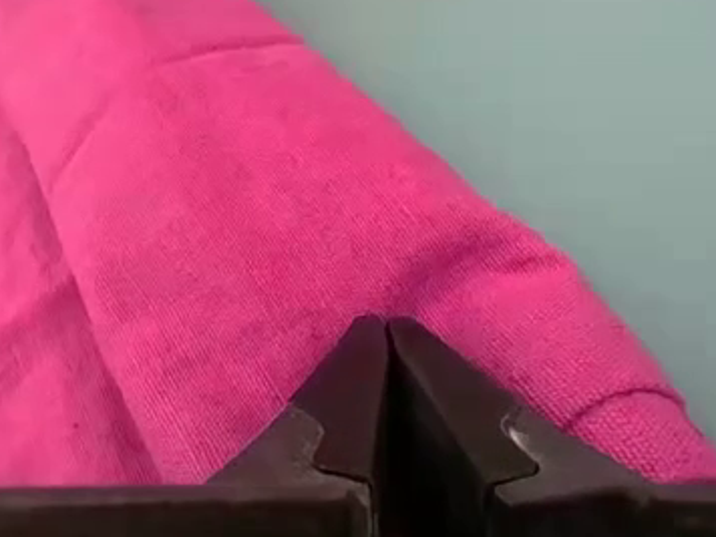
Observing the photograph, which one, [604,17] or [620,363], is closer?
[620,363]

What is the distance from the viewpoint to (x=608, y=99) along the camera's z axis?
0.460 ft

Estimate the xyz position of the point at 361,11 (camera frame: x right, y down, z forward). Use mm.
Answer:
(1, -67, 167)

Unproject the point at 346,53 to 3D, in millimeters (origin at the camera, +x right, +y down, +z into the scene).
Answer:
(-3, -55, 163)

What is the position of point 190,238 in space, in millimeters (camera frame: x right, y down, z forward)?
(-33, -6, 125)

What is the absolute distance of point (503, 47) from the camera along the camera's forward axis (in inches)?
5.99

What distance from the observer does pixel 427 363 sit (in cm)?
9.0

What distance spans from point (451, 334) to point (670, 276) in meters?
0.04

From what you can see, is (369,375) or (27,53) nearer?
(369,375)

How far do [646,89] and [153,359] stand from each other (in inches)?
4.51

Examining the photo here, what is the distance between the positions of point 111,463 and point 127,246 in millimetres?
45

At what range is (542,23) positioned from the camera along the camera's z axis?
0.500 feet

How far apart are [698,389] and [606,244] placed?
0.03 metres

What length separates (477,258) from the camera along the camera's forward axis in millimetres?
113

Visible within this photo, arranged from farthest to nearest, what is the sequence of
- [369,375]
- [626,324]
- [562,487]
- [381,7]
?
[381,7] → [626,324] → [369,375] → [562,487]

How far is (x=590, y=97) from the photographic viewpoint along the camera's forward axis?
141 millimetres

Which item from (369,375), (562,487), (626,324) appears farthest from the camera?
(626,324)

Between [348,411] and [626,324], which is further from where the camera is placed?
[626,324]

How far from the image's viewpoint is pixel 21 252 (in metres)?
0.16

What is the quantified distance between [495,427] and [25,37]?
0.15 meters

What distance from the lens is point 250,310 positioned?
11.7cm

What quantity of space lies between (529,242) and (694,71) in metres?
0.06

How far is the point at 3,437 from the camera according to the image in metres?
0.14
